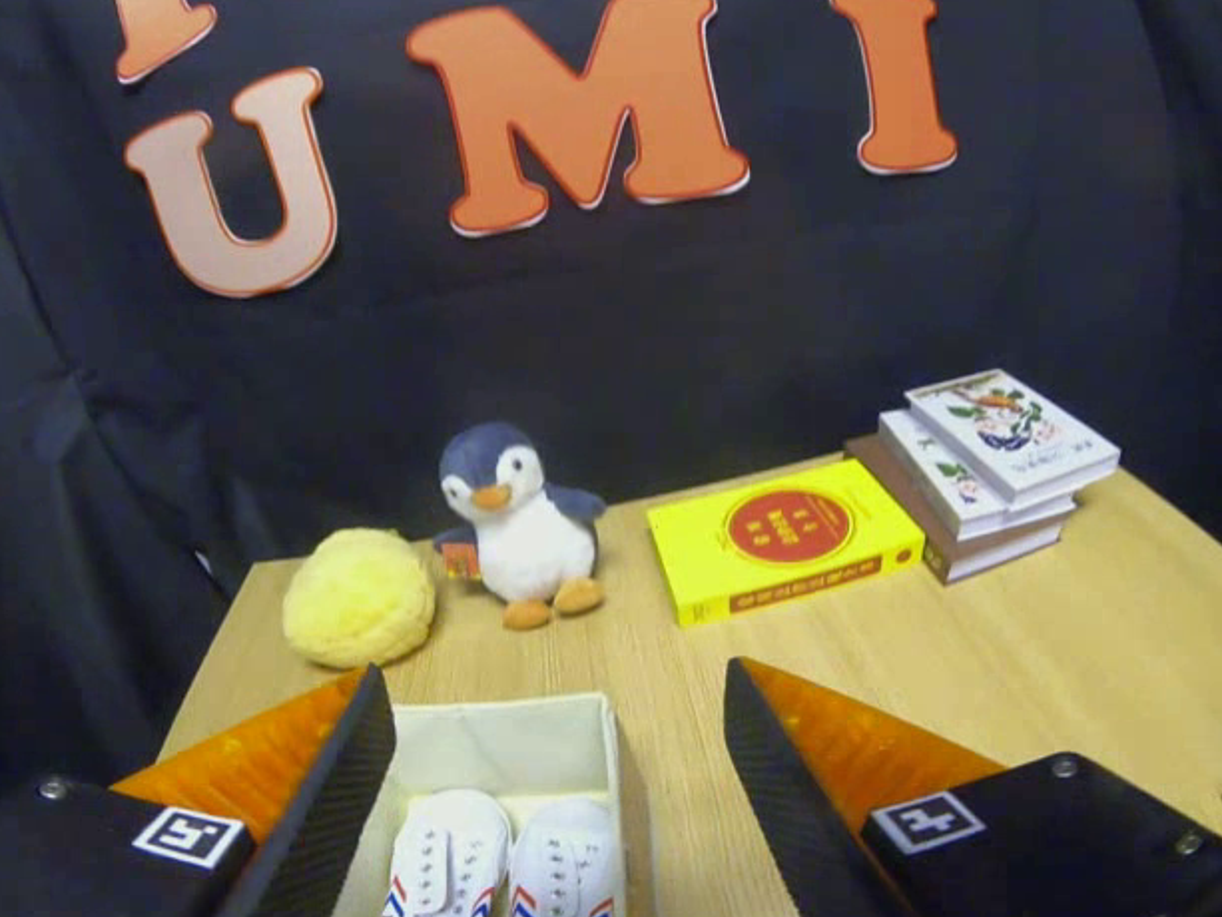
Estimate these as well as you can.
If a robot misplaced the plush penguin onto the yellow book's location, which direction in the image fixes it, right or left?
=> left
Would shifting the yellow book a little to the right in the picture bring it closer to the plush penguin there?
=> no
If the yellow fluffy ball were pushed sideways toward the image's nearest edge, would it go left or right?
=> left
